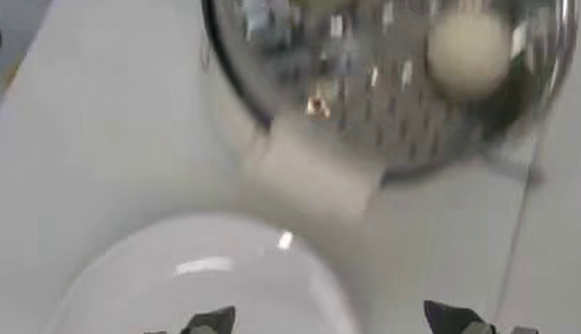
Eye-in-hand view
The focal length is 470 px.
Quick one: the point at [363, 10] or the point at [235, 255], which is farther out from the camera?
the point at [235, 255]
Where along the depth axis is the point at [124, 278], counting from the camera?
roughly 0.443 metres
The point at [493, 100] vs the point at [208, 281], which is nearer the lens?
the point at [493, 100]
